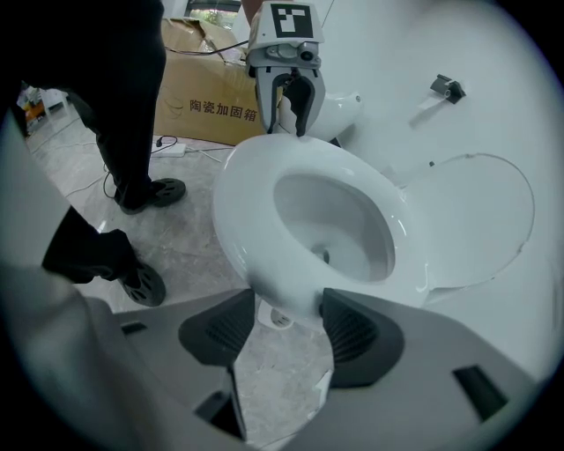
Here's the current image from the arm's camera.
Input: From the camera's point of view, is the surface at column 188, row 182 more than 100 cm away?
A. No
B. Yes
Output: A.
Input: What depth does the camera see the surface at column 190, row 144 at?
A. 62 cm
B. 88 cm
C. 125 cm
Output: A.
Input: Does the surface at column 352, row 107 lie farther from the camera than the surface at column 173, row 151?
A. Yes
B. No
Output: A.
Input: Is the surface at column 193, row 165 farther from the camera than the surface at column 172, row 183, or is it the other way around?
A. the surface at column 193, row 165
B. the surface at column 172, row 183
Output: A.
